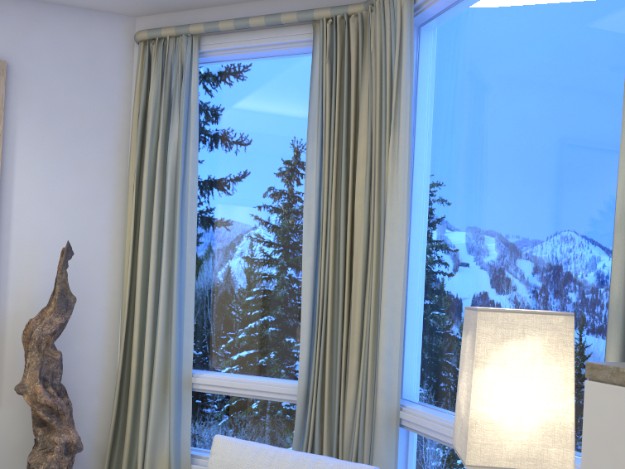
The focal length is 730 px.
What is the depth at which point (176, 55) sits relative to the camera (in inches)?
134

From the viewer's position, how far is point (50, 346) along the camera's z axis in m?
3.13

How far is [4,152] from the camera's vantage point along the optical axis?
10.9 ft

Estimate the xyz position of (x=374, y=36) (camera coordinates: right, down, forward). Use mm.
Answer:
(242, -776, 2965)

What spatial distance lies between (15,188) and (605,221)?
2.55 metres

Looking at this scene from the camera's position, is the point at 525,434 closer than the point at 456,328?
Yes

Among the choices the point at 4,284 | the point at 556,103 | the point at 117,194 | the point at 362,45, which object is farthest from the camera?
the point at 117,194

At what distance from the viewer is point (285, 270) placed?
3.25 m

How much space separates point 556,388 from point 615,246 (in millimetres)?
389

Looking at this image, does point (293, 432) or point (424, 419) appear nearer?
point (424, 419)

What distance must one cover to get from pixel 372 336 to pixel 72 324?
1.47m

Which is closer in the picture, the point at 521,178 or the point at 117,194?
the point at 521,178

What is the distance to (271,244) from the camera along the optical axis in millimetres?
3289

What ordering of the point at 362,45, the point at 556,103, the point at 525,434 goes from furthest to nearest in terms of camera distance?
the point at 362,45
the point at 556,103
the point at 525,434

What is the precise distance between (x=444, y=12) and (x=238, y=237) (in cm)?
130

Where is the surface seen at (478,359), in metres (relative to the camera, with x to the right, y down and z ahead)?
(0.33, 0.25, 1.47)

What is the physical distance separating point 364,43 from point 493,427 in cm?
196

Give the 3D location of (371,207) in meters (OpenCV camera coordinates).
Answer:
(0.23, -0.10, 2.91)

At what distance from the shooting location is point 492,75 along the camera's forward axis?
2.45 metres

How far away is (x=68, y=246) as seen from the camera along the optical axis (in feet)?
10.5

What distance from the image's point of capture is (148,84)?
3480 millimetres

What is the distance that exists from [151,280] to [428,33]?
1583 millimetres

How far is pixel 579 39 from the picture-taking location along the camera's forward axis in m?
2.08
